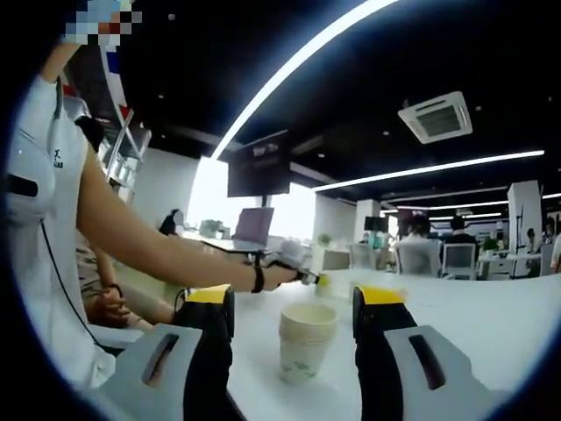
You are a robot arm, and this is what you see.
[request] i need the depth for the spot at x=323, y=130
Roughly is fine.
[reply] 3.2 m.
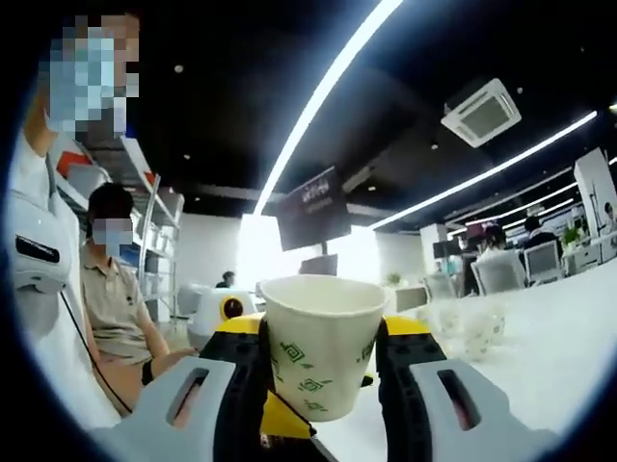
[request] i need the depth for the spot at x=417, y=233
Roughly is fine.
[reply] 6.3 m.
